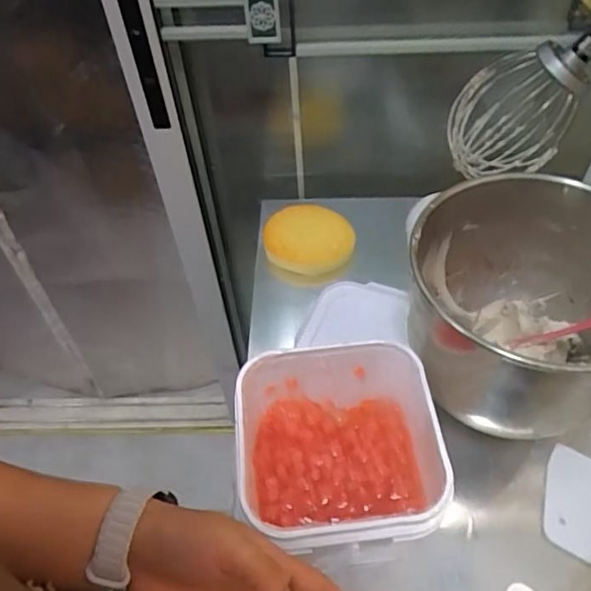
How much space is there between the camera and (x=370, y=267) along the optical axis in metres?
0.861

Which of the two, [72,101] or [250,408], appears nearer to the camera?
[250,408]

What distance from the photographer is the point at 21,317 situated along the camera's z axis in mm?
1359

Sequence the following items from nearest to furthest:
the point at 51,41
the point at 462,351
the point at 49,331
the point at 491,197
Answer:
the point at 462,351
the point at 491,197
the point at 51,41
the point at 49,331

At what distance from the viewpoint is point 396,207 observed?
2.775 feet

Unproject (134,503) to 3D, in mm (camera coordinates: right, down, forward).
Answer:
(-99, 129, 348)

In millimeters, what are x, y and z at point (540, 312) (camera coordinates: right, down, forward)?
(285, 20, 640)

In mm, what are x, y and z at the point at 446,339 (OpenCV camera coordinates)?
(137, 40, 500)

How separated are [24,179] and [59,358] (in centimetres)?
60.1

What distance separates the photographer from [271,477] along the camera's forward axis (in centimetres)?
52.9

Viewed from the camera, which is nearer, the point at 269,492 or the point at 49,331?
the point at 269,492

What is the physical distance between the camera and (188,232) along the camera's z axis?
1.099m

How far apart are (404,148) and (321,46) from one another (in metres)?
0.277

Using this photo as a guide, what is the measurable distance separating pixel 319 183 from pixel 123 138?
1.459 ft

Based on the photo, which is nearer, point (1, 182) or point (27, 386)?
point (1, 182)

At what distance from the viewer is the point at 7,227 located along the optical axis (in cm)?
112.9

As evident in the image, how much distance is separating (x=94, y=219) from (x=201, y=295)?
27.9 centimetres

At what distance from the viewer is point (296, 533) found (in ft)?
1.355

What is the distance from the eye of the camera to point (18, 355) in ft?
5.063

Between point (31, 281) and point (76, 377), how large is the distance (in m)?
0.404

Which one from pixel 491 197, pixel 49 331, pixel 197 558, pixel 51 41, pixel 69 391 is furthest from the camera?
pixel 69 391

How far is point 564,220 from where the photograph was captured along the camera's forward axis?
0.561m

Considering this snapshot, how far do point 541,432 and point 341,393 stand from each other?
196 millimetres
